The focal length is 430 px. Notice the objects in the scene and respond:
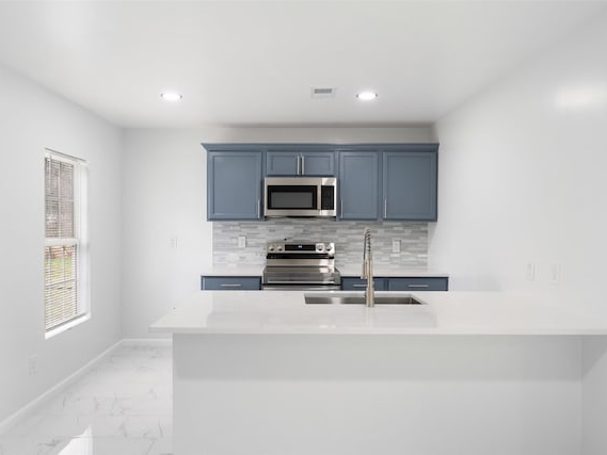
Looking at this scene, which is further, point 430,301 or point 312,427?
point 430,301

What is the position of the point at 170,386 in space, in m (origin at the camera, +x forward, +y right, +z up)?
(3.49, -1.09, -1.30)

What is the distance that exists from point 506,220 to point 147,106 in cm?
300

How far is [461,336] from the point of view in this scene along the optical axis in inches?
86.6

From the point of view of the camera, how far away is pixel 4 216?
8.90 ft

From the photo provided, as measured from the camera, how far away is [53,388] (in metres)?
3.25

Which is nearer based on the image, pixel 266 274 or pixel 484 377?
pixel 484 377

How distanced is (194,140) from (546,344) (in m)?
3.72

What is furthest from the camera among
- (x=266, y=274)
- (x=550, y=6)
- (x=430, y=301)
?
(x=266, y=274)

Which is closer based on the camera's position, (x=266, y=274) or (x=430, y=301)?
(x=430, y=301)

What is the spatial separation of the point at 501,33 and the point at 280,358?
81.9 inches

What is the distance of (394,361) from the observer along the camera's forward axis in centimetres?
220

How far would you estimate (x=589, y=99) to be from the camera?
2.12 metres

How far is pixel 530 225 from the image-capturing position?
2598mm

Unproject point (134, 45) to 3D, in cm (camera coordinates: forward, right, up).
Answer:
(243, -96, 104)

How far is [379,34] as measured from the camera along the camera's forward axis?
2.32 meters

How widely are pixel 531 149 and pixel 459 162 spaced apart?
116 centimetres

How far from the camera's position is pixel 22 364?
2.89 meters

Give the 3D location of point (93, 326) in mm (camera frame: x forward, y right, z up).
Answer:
(3958, -1962, -926)

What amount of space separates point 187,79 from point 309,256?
221 cm

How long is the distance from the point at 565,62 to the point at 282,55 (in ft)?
5.12

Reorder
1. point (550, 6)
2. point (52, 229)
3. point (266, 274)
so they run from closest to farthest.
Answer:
point (550, 6), point (52, 229), point (266, 274)

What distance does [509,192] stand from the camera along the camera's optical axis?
286 cm
